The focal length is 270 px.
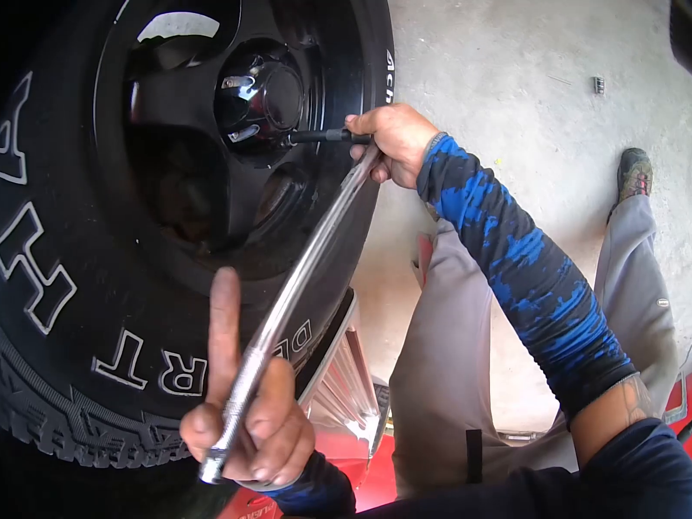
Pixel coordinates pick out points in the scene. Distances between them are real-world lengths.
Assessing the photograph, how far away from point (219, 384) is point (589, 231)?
88.9 cm

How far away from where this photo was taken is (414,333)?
0.49 meters

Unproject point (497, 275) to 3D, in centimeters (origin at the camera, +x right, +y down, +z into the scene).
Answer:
(14.2, 1.4, 22.1)

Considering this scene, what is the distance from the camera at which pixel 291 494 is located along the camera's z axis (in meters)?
0.18

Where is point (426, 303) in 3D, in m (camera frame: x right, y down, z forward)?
(0.166, 0.090, 0.530)

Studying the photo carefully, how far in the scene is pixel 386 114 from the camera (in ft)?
0.73

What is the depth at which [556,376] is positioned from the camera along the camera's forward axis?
181mm

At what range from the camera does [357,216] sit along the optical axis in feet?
1.47

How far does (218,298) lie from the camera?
0.509ft

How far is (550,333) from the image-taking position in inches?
7.34

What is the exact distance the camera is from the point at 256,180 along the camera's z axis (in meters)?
0.29

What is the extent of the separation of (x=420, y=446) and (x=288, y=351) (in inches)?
11.37

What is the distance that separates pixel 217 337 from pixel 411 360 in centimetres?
36.0

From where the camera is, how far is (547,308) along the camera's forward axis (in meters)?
0.18

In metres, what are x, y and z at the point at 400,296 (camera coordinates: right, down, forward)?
(0.220, 0.149, 1.066)

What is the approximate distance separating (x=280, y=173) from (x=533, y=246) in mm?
396
